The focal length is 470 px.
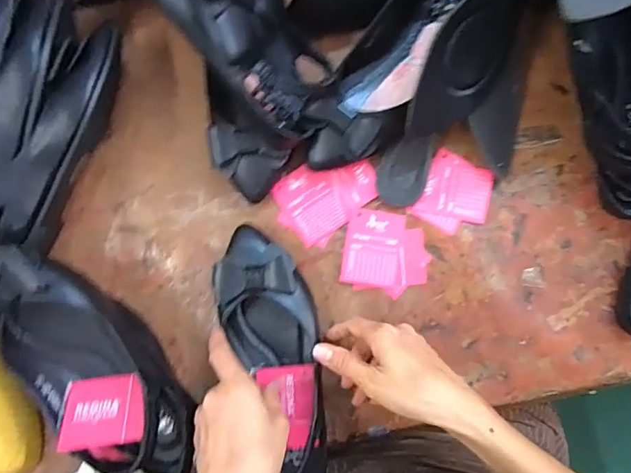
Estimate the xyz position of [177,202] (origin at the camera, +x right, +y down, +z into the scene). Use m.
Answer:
(-0.136, -0.034, 0.496)

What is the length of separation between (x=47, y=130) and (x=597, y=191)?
1.711 feet

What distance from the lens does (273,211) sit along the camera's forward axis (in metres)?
0.481

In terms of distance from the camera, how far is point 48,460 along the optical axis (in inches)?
19.10

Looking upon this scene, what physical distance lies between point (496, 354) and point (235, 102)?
0.346 meters

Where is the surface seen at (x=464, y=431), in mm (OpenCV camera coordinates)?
(110, 143, 326)

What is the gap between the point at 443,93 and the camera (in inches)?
15.91

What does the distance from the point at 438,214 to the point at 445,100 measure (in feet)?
0.370

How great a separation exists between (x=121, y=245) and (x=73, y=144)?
0.109 meters

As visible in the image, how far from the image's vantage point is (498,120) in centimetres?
44.3

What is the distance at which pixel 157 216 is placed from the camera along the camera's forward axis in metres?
0.495

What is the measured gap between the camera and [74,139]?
44.1 centimetres

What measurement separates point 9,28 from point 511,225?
0.490 meters

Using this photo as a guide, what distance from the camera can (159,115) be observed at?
509 millimetres

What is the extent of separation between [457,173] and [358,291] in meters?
0.156

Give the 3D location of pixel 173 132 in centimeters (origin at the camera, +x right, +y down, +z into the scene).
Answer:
(-14.2, -10.6, 50.6)

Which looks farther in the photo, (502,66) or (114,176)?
(114,176)

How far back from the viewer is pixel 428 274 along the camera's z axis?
1.491 feet

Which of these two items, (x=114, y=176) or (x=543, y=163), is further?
(x=114, y=176)

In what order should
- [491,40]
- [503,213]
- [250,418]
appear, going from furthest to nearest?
[503,213], [491,40], [250,418]

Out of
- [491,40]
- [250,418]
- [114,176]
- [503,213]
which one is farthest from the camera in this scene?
[114,176]

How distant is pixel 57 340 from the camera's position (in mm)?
442

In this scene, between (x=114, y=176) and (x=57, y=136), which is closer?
(x=57, y=136)
